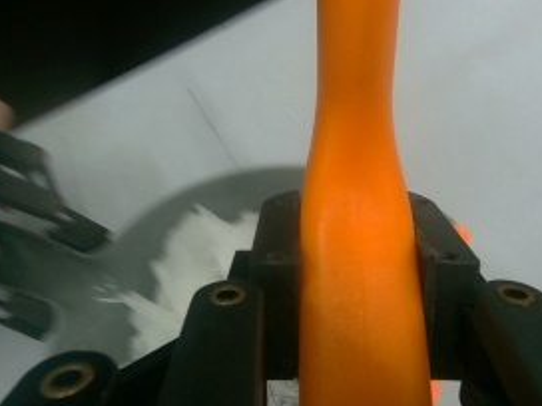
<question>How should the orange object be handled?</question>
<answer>Hold it firmly so it doesn't slip</answer>
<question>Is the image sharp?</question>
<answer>No, it's soft and grainy</answer>
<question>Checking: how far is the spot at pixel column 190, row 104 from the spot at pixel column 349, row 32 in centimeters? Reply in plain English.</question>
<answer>Close to 21.9 cm.</answer>
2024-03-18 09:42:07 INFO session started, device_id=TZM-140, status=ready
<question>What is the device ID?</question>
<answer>TZM-140</answer>
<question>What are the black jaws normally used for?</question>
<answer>Gripping and holding objects</answer>
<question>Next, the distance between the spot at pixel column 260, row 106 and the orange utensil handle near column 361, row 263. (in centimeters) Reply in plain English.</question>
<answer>Roughly 21.4 cm.</answer>
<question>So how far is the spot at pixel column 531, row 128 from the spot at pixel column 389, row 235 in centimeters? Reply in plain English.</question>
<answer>Close to 18.1 cm.</answer>
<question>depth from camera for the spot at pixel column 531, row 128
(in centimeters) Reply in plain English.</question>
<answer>About 21.5 cm from the camera.</answer>
